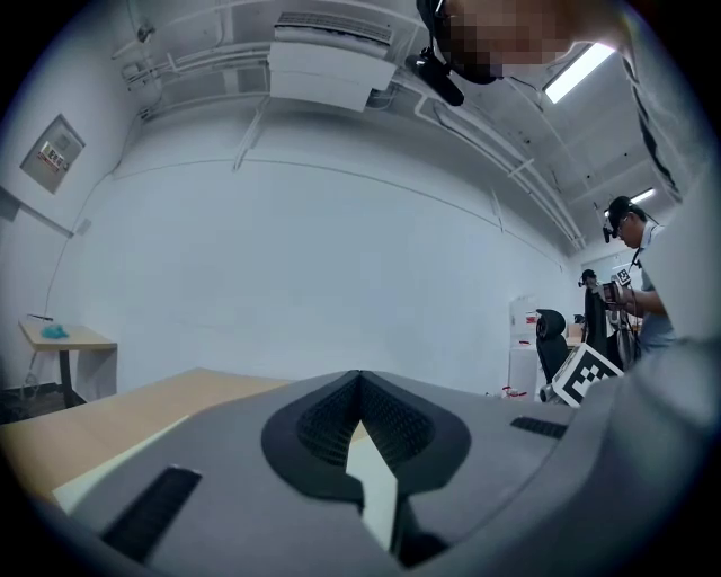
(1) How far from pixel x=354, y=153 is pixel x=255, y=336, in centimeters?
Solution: About 155.3 cm apart.
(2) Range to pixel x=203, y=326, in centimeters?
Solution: 71.6 cm or so.
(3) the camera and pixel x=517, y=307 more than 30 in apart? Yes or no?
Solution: yes
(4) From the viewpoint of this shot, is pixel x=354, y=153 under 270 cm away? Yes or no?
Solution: yes
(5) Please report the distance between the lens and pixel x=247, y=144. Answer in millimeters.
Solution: Somewhere near 961 mm.
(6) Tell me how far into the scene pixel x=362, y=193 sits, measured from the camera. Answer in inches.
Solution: I'd estimate 45.1 in.
